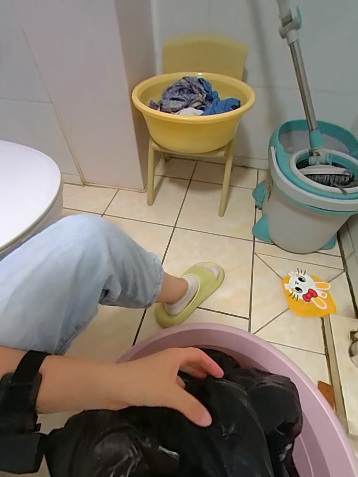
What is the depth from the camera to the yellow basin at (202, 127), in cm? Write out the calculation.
Edges: (132, 101), (254, 101)
Physical span parallel to the image plane ≈ 39.7 cm
Apparent span = 254 - 132 = 122 px
Focal length ≈ 240 px
Distance from the camera = focal length * physical span / apparent span = 240 * 39.7 / 122 = 78.1 cm
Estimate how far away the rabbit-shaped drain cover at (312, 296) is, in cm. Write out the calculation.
Edges: (283, 293), (330, 293)
Physical span parallel to the image plane ≈ 14.8 cm
Apparent span = 330 - 283 = 47 px
Distance from the camera = focal length * physical span / apparent span = 240 * 14.8 / 47 = 75.6 cm
